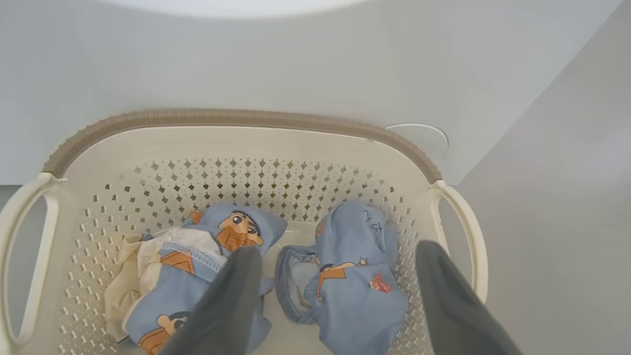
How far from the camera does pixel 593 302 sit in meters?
0.445

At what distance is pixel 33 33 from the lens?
247mm

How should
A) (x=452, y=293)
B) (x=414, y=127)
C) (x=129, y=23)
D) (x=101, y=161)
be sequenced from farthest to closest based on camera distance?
(x=414, y=127)
(x=101, y=161)
(x=129, y=23)
(x=452, y=293)

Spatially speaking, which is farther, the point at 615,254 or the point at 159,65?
the point at 615,254

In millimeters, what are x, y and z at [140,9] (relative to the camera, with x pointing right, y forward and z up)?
(-101, 243, 97)

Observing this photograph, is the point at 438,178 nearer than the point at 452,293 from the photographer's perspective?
No

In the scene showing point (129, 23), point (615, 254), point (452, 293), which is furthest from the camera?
point (615, 254)

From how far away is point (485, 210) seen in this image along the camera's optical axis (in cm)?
49.4

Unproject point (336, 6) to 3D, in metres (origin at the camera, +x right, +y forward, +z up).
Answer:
(0.014, 0.254, 0.106)

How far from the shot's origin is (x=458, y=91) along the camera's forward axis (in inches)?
12.99

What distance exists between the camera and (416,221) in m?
0.341

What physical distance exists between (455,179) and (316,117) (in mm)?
213

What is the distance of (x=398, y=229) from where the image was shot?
0.368m

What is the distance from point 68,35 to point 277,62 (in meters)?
0.127

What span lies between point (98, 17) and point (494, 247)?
1.474ft

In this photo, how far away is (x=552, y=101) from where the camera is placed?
2.151 feet

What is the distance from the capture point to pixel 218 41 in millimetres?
266

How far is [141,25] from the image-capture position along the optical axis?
0.251 meters

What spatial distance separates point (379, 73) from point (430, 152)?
0.438 ft

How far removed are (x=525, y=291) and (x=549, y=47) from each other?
28.4 centimetres

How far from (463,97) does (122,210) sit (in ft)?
0.994

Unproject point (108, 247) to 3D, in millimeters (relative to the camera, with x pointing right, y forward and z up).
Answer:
(-163, 318, -56)

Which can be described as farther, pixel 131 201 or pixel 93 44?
pixel 131 201
